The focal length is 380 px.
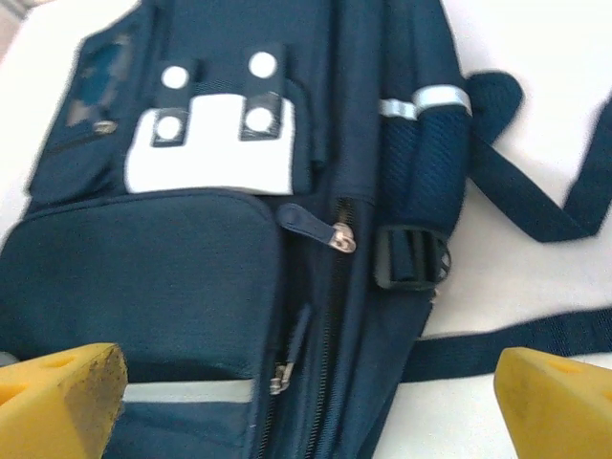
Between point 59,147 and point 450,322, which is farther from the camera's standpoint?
point 59,147

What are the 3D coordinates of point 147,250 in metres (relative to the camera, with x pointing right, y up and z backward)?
(-0.090, -0.012, -0.217)

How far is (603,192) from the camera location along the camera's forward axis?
0.226 metres

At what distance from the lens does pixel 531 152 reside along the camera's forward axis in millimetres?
256

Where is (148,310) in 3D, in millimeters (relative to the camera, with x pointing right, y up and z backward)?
(-86, -44, -206)

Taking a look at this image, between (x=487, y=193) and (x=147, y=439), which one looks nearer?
(x=147, y=439)

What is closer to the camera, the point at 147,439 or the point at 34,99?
the point at 147,439

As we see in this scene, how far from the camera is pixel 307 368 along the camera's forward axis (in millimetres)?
173

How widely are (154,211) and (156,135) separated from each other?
0.162 ft

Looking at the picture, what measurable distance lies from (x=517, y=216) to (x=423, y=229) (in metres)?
0.086

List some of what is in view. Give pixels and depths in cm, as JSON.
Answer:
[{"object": "buckle", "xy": [411, 256], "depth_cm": 18.5}]

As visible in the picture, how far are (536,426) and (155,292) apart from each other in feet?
0.603

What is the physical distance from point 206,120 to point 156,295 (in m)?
0.105

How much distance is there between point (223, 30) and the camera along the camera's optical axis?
0.242m

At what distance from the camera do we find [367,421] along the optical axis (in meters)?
0.173

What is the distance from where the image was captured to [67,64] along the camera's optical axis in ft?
1.796

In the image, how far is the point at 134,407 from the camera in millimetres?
185

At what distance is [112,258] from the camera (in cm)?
22.9
